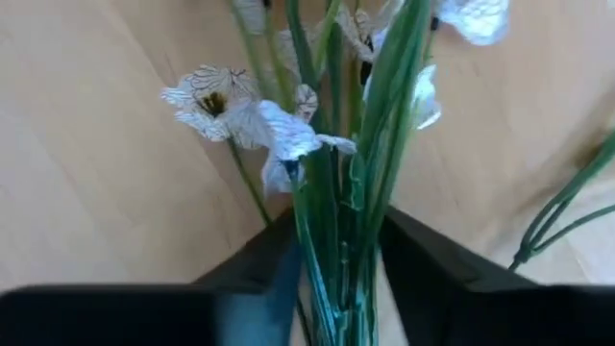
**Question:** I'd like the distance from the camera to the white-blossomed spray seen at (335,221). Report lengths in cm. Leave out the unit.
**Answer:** 9.3

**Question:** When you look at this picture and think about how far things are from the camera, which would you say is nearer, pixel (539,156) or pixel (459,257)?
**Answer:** pixel (459,257)

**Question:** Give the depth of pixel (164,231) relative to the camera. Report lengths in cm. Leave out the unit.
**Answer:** 11.5

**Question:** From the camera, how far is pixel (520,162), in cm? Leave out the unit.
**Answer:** 11.5

